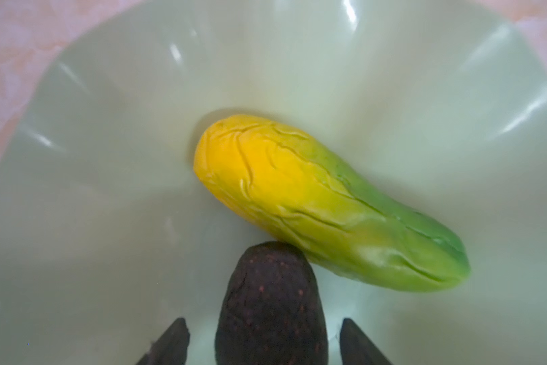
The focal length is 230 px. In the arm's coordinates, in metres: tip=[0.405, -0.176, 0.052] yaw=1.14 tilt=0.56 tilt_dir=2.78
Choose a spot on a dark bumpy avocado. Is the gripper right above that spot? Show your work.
Dark bumpy avocado: at (270, 315)
Spot straight below the gripper: (260, 333)
Offset right in the image ≈ 0.004 m
Offset up in the image ≈ 0.012 m
Image right, in the arm's axes = (cos(yaw), sin(yaw)) = (cos(1.14), sin(1.14)) = (0.418, 0.909)
Image up, in the arm's axes = (-sin(yaw), cos(yaw)) = (-0.909, 0.418)
Move = offset right * image right + offset up * image up = 0.004 * (0.418, 0.909) + 0.012 * (-0.909, 0.418) = (-0.009, 0.009) m
Goal = tip + move = (0.405, -0.176) + (-0.009, 0.009) = (0.396, -0.167) m
Distance to move = sqrt((-0.009)^2 + 0.009^2) = 0.013 m
Lined up (within 0.02 m)? 0.013 < 0.02, so yes
